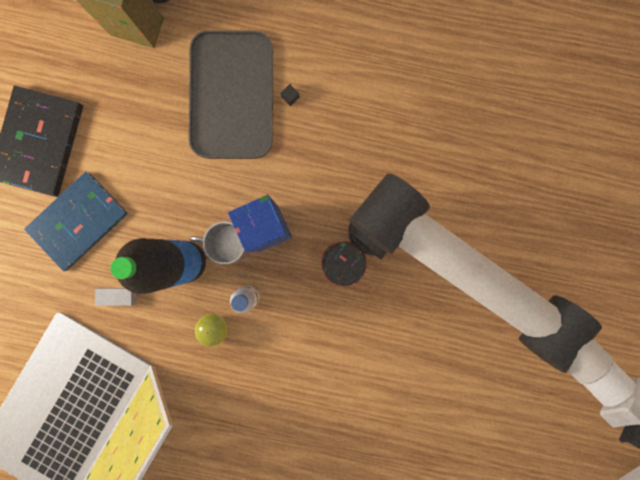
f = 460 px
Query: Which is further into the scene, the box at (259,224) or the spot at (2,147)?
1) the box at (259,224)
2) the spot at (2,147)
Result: 2
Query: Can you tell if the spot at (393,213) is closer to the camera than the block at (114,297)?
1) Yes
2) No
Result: 1
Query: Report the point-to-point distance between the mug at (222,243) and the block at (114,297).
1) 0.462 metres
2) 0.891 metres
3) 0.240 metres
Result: 3
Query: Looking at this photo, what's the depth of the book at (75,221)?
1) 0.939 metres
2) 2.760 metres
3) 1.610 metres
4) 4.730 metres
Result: 1
